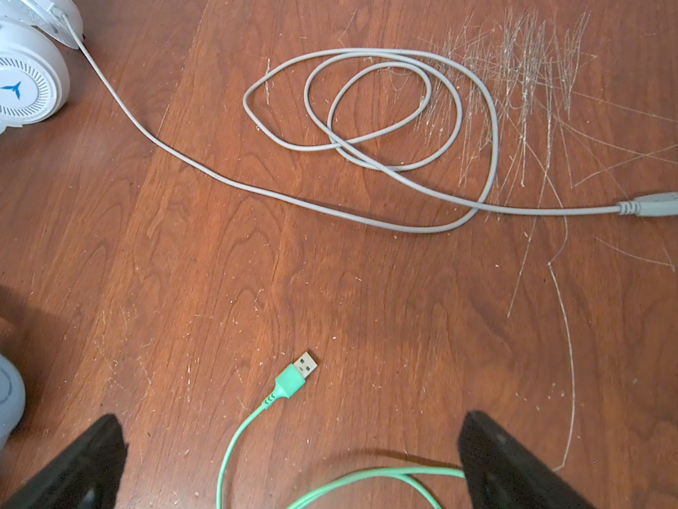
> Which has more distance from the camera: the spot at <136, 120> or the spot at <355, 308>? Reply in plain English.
The spot at <136, 120>.
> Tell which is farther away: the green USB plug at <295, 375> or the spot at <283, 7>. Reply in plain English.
Looks like the spot at <283, 7>.
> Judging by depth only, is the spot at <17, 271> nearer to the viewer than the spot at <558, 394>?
nope
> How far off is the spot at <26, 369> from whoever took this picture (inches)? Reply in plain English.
Roughly 10.1 inches.
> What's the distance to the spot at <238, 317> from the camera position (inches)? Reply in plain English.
About 10.1 inches.
